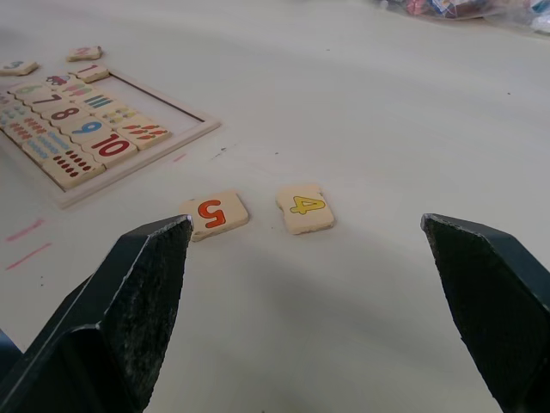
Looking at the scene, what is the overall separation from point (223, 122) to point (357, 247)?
153 mm

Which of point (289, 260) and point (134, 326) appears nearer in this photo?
point (134, 326)

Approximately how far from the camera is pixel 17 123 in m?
0.265

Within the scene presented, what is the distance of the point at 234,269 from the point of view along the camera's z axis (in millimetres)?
166

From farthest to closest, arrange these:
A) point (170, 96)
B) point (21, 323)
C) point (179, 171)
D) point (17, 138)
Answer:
point (170, 96) > point (17, 138) > point (179, 171) > point (21, 323)

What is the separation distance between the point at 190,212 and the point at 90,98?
0.604 feet

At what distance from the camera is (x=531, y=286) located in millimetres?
61

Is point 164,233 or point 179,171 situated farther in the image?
point 179,171

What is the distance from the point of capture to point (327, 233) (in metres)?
0.182

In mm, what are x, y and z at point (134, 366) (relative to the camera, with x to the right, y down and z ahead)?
(-27, 31, 64)

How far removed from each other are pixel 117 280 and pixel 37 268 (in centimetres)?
14.0

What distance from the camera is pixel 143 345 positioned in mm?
67

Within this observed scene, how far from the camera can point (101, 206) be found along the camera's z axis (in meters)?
0.200

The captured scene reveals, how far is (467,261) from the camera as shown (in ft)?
0.261

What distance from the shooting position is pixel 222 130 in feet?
0.849

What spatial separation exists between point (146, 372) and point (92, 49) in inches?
16.55

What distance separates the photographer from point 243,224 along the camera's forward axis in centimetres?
18.7

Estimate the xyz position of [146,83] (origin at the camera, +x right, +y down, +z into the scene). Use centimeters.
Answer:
(-12.2, -11.5, 31.8)

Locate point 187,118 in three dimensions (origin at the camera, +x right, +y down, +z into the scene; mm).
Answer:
(-70, -70, 271)

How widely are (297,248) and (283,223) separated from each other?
0.019m

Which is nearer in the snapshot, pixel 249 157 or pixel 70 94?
pixel 249 157

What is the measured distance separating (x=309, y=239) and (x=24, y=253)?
0.150 metres

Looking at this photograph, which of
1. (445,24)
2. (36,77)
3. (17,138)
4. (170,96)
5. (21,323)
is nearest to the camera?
(21,323)
